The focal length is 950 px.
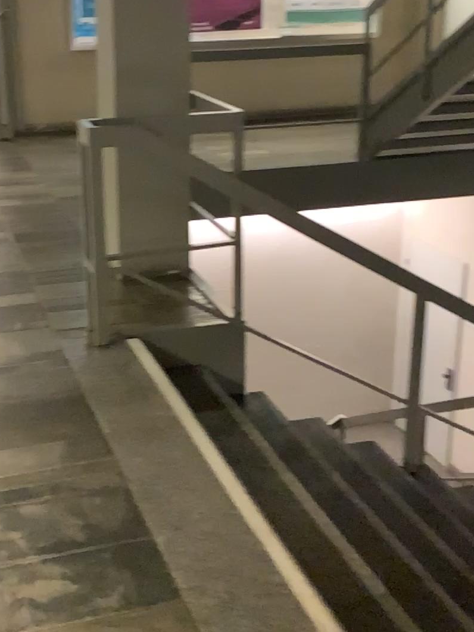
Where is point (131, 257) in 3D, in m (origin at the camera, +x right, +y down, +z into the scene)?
(-0.49, -0.27, 4.37)

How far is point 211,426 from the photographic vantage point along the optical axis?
3.46m

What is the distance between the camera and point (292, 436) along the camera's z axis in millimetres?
3929

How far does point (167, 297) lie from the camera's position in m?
4.33

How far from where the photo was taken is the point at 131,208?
14.4ft

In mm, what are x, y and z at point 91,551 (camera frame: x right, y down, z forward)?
(-384, 621, 2510)

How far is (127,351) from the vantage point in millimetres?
3778

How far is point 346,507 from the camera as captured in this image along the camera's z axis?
11.1ft

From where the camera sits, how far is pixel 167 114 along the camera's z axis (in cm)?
438

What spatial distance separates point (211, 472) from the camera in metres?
2.94

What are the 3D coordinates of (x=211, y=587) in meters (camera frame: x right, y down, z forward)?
(-0.06, 0.67, 2.39)

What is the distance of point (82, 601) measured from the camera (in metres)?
2.32
